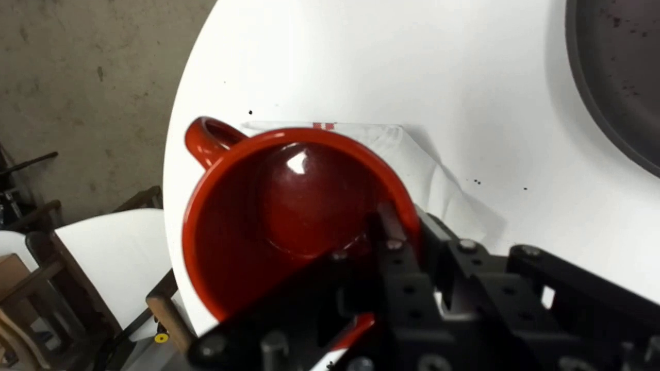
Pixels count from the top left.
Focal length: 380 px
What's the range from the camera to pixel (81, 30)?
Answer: Somewhere near 136.6 cm.
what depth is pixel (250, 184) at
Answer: 20.2 cm.
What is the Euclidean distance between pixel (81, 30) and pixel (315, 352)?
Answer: 166.1 cm
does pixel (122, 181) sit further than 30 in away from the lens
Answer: Yep
